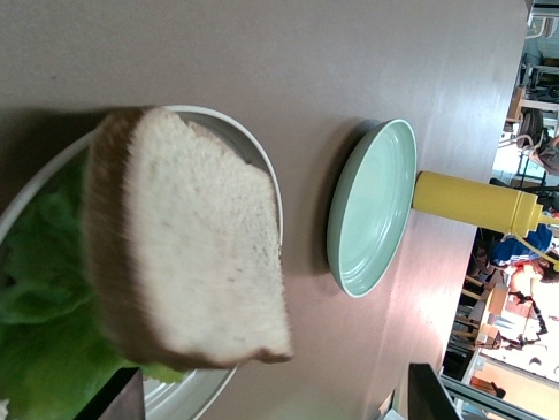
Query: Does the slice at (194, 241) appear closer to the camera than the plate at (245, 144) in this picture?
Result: yes
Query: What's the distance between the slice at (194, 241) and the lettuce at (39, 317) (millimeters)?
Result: 63 millimetres
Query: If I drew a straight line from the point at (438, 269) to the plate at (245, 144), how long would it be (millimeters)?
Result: 841 millimetres
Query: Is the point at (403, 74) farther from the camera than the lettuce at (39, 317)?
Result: yes
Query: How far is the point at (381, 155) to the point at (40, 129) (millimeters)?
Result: 370 millimetres
